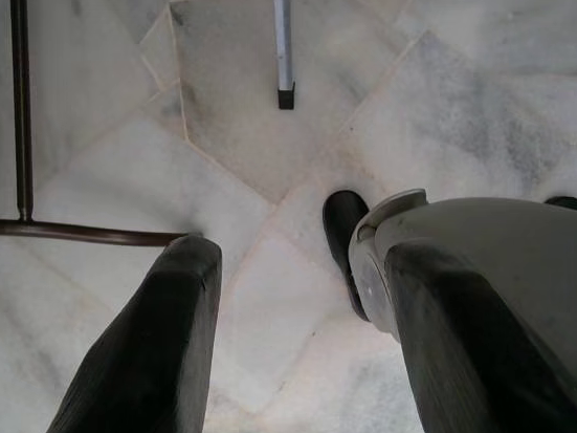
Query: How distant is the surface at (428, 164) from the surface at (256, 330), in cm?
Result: 35.3 cm
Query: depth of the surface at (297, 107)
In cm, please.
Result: 62.7 cm
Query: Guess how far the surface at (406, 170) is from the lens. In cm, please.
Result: 62.4 cm
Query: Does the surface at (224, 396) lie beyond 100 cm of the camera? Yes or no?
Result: no
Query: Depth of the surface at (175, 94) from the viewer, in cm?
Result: 63.7 cm
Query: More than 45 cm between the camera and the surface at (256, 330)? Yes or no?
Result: yes
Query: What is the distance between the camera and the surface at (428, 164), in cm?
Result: 62.3 cm
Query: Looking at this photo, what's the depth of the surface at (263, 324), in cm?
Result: 63.9 cm
